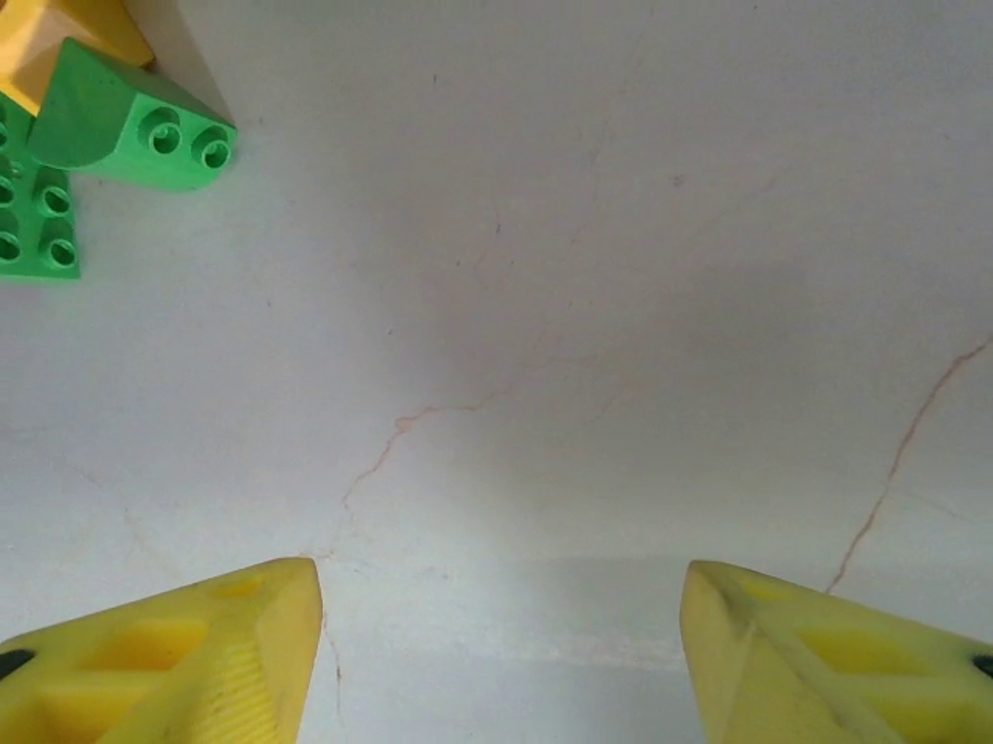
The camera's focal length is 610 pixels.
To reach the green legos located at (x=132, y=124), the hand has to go left.
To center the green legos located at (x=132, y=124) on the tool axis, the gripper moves 0.088 metres to the left and 0.060 metres up.
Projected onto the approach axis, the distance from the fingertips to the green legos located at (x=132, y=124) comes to 0.085 metres.
